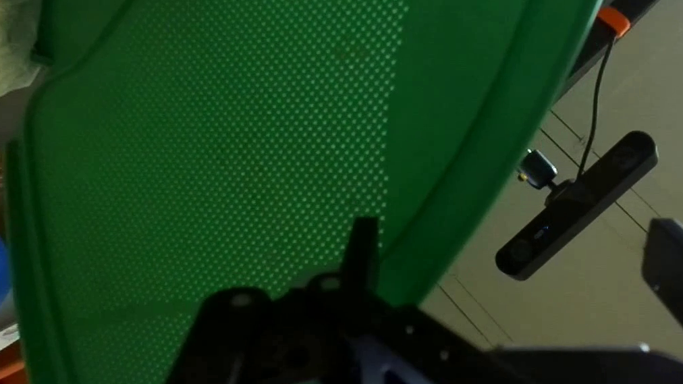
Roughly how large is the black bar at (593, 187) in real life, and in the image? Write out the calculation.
Actual size ≈ 17.0 cm
Edges: (500, 270), (651, 137)
Size in pixels = √((651 - 500)² + (270 - 137)²) = 201 px
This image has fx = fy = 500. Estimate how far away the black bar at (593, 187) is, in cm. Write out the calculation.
Depth = focal length · actual size / size in pixels = 500 · 17.0 / 201 = 42.3 cm
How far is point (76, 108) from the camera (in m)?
0.232
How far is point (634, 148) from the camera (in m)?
0.417
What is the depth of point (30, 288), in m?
0.221
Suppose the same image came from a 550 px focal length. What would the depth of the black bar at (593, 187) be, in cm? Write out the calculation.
Depth = focal length · actual size / size in pixels = 550 · 17.0 / 201 = 46.5 cm
